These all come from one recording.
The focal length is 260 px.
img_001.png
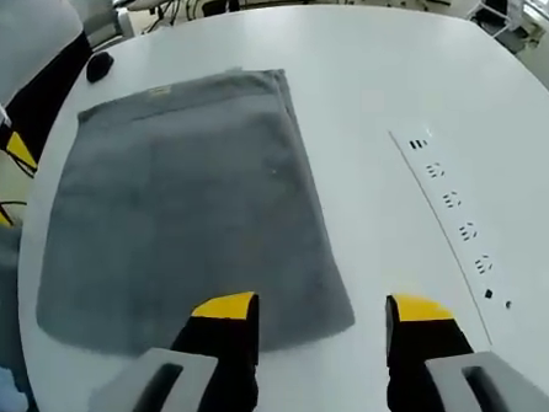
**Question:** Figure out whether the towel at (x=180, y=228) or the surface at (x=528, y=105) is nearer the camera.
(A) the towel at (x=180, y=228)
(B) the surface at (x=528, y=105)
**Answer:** A

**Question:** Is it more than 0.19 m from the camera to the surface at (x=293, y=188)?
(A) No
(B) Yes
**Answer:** B

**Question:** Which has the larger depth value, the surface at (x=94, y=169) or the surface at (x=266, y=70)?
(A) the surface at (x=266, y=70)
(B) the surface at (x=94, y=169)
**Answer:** A

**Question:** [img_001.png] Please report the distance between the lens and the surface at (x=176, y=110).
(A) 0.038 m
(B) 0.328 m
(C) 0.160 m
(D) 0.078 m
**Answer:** B

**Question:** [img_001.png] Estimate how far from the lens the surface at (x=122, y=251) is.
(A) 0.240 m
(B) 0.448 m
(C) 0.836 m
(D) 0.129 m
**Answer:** A

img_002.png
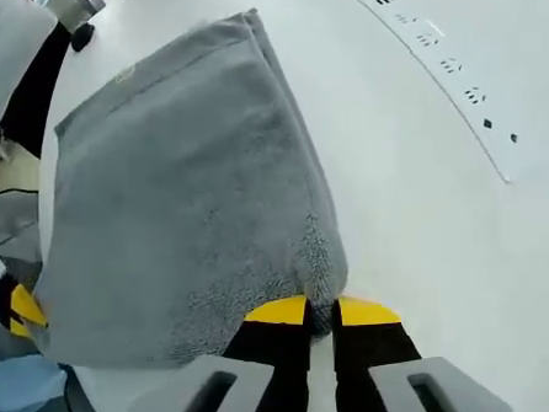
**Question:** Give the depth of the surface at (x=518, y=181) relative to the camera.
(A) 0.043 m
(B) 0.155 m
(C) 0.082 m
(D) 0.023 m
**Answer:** B

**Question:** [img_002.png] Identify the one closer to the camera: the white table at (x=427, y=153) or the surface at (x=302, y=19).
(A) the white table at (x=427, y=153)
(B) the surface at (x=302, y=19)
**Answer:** A

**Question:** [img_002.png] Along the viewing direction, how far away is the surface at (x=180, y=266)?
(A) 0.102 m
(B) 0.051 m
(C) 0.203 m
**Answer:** C

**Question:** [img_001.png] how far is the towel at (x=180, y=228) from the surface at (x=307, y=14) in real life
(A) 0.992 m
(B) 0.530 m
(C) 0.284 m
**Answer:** B

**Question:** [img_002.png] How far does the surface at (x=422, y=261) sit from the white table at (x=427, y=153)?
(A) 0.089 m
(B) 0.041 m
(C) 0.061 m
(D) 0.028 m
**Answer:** A

